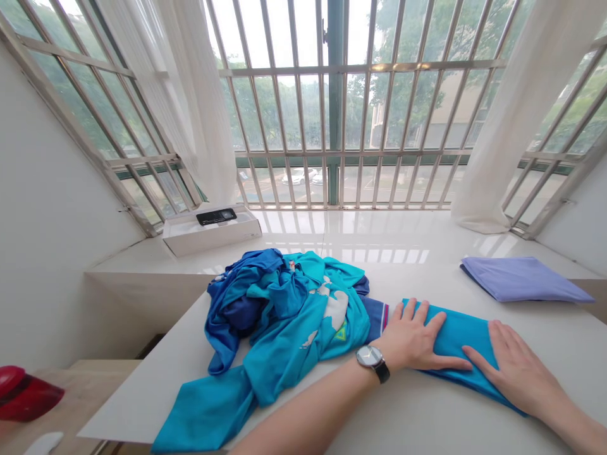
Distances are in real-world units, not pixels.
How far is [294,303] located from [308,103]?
1.149m

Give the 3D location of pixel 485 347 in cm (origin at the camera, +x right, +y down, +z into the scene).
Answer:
(32.6, 28.4, 30.9)

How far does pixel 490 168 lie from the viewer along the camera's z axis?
2.520 ft

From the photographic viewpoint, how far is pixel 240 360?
1.217 ft

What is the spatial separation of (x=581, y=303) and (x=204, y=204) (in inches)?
63.31

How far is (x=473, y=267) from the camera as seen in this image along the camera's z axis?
478mm

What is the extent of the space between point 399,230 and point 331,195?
56.5 cm

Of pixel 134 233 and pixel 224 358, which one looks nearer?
pixel 224 358

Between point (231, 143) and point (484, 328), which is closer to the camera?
point (484, 328)

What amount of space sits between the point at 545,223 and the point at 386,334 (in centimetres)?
93.4

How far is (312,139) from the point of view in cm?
105.3

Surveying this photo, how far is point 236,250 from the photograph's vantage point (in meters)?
0.960

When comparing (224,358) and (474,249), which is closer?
(224,358)

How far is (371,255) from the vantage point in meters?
1.463

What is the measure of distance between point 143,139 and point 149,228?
53.7 cm

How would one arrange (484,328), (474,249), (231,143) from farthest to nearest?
(474,249) → (231,143) → (484,328)

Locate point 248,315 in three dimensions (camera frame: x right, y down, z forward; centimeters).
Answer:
(-10.2, 22.3, 39.6)

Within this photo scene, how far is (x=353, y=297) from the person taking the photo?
440 millimetres

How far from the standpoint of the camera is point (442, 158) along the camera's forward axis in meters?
0.929

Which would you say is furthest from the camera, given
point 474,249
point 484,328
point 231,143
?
point 474,249

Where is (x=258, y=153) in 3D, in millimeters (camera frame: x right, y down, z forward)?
(-232, -522, 1087)

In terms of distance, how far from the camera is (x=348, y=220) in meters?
1.273

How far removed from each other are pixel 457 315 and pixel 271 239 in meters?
1.333
